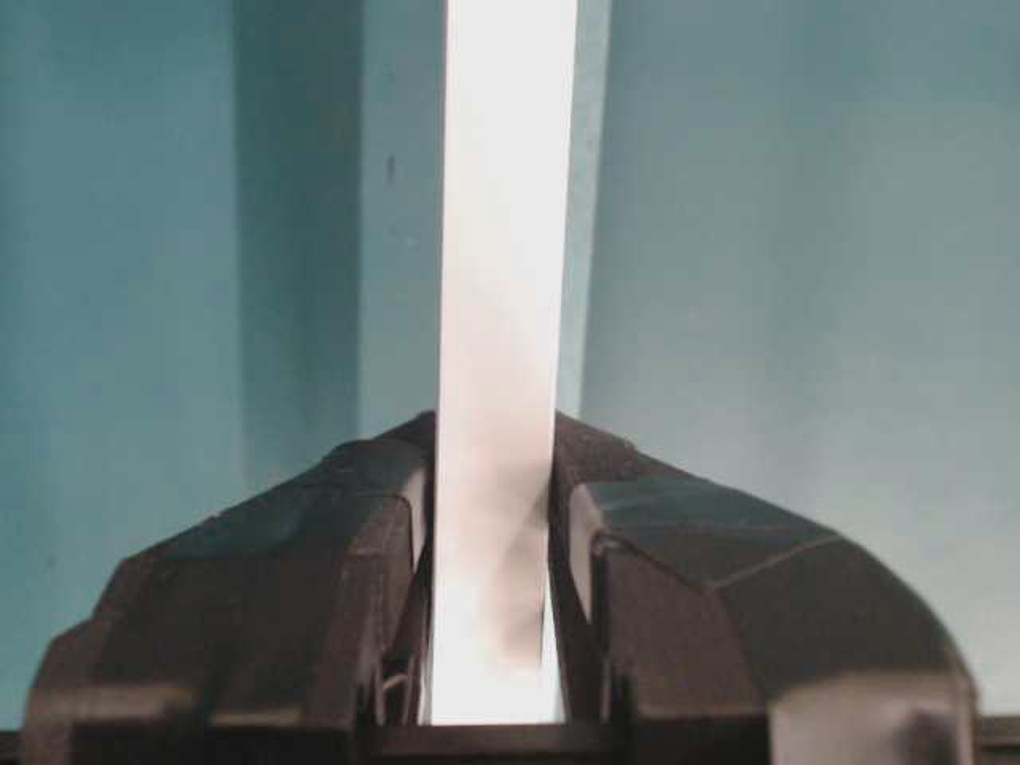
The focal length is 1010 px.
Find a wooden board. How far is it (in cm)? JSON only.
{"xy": [502, 319], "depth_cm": 12.2}
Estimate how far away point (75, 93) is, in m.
0.26
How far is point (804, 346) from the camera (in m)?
0.28
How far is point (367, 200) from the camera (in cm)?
26.3
